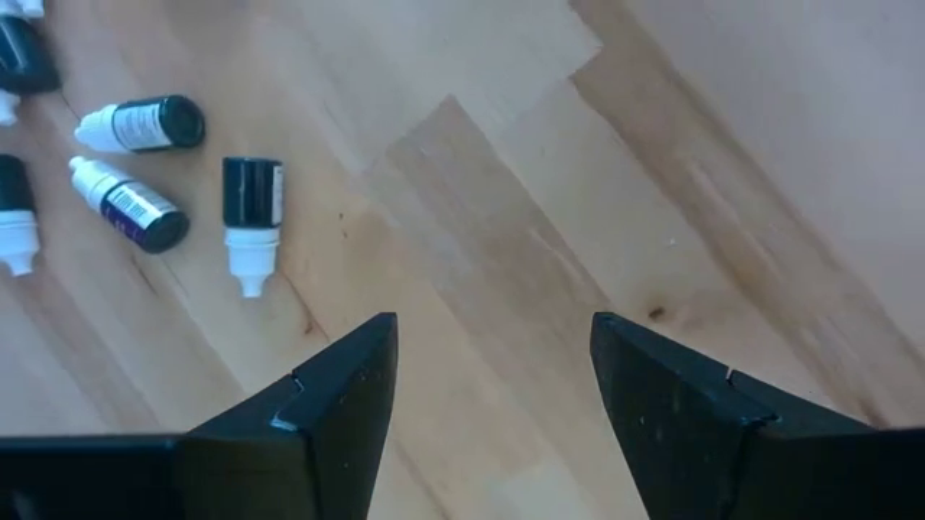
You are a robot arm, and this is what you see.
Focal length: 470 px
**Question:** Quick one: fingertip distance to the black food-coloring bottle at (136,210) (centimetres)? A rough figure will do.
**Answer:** Approx. 14 centimetres.

